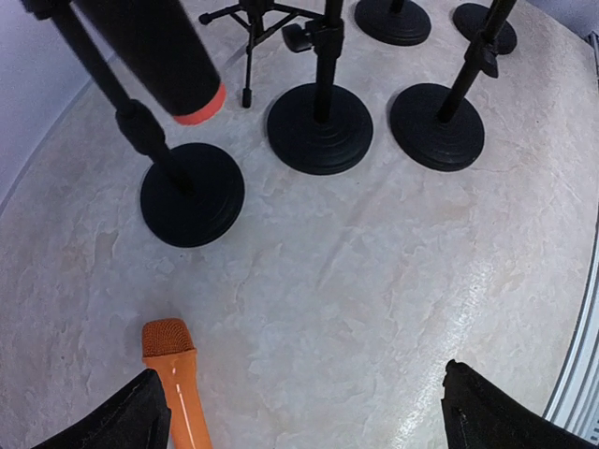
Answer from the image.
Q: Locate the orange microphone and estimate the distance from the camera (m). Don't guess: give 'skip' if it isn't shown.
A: <177, 384>, 0.236 metres
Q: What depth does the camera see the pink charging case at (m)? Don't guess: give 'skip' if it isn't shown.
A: skip
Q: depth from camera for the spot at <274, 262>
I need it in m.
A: ~0.305 metres
